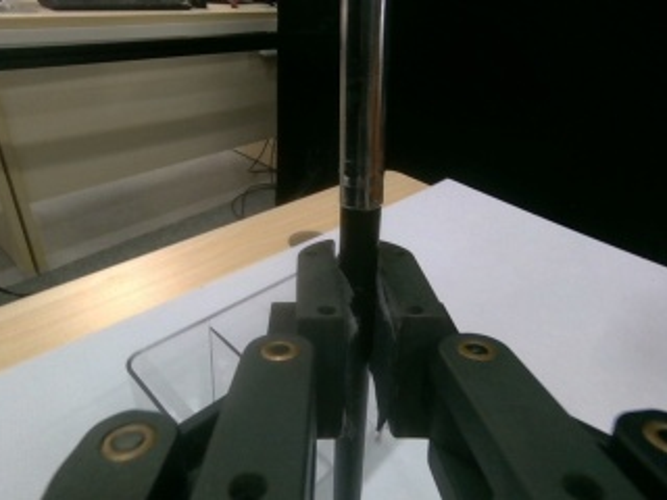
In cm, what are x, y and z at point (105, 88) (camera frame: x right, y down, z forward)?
(-67.6, -47.8, 129.6)

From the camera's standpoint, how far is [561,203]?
107.6cm

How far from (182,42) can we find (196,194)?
0.980 metres

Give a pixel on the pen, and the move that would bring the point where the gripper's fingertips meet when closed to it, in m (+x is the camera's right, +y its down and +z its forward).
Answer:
(361, 126), offset (0.002, -0.030, -0.032)

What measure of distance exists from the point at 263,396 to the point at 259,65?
6.009ft

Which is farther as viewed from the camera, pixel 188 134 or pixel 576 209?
pixel 188 134

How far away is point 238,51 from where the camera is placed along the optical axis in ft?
3.735

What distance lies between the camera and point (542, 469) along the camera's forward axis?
5.0cm

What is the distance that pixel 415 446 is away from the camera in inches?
11.15

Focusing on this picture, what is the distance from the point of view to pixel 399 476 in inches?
10.43

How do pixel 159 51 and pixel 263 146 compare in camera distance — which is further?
pixel 263 146

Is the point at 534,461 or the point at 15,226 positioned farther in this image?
the point at 15,226

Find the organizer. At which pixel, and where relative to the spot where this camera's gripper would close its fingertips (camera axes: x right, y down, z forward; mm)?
[180, 365], offset (-75, 47, 94)

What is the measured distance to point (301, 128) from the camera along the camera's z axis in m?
1.444

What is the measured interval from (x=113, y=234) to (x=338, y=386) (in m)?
1.728

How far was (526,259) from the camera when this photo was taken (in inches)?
19.31

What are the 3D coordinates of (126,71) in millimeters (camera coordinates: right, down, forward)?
(-625, -536, 1322)

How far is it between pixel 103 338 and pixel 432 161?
3.741 ft

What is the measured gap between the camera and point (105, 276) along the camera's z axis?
414 mm
